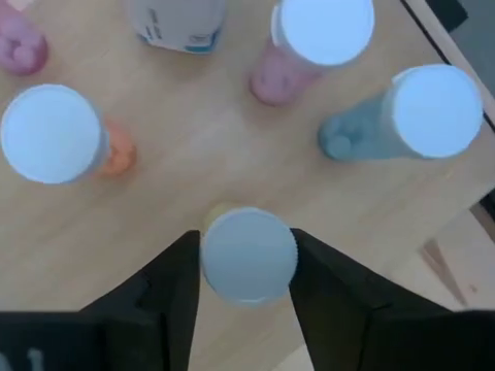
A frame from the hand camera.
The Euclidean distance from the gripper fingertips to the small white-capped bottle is 19 mm.
